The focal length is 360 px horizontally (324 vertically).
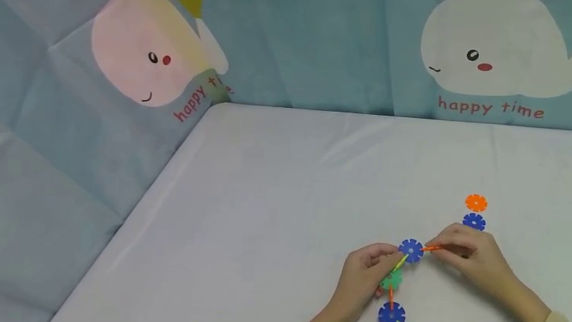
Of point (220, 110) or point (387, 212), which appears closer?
point (387, 212)

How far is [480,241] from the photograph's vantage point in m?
0.407

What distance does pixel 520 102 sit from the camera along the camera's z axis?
20.81 inches

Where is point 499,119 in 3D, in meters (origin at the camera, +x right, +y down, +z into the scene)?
(0.383, -0.080, 0.580)

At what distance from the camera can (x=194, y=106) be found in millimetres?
769

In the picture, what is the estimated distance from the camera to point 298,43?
1.942 feet

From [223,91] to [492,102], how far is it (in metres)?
0.548

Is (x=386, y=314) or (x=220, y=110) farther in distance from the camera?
(x=220, y=110)

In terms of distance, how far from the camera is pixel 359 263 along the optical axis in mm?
458

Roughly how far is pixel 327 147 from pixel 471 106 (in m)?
0.274

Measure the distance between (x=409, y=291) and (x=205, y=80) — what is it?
0.589 meters

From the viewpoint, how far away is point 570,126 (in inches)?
21.10

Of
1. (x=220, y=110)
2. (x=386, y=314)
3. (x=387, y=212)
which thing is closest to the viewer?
(x=386, y=314)

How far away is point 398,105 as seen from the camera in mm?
639

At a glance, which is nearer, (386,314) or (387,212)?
(386,314)

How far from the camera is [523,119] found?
0.559 meters

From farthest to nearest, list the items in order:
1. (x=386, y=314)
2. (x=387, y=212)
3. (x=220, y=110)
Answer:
(x=220, y=110) > (x=387, y=212) > (x=386, y=314)

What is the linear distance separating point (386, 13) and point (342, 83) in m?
0.187

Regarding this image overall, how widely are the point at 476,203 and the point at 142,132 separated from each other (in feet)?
1.847

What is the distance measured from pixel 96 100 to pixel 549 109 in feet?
2.320

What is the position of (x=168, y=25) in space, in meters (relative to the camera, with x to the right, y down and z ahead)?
(-0.203, -0.269, 0.680)

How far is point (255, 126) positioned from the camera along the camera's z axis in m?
0.746

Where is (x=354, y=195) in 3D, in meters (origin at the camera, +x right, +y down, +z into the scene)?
(0.110, 0.063, 0.583)
